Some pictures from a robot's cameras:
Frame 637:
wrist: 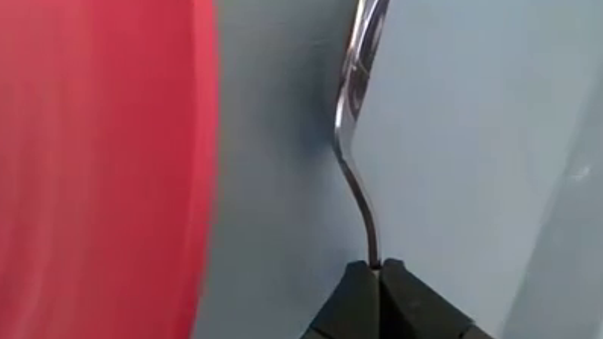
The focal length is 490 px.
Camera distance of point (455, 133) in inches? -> 5.4 inches
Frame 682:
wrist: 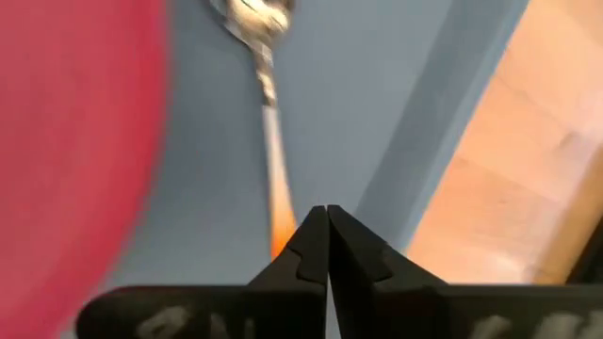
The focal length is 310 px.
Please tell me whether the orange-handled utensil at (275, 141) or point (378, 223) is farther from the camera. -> Point (378, 223)
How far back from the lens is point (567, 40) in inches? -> 7.0 inches
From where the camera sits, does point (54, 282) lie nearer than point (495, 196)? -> Yes
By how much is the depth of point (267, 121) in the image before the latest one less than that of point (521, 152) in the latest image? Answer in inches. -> 2.9 inches
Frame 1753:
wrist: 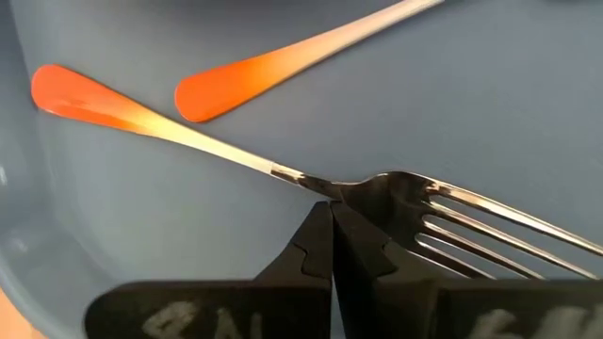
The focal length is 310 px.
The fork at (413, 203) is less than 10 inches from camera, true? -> Yes
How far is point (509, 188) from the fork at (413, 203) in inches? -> 1.4 inches
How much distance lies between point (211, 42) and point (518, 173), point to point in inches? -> 5.1 inches
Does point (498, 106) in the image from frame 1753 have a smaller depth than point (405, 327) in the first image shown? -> No
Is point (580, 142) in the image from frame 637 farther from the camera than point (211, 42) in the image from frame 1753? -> Yes
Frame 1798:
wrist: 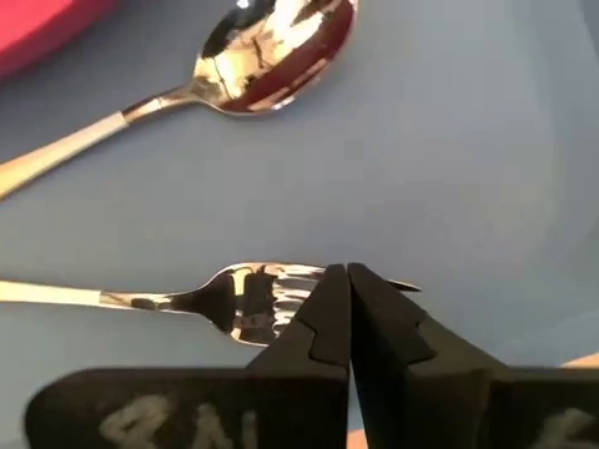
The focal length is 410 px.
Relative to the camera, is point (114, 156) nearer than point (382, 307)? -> No
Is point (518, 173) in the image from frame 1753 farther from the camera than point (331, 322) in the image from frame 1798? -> Yes
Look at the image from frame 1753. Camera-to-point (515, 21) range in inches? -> 3.8 inches
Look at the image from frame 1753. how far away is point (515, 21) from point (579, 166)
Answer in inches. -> 2.1 inches
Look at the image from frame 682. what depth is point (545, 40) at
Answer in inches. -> 6.8 inches
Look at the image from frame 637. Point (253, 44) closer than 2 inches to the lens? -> No
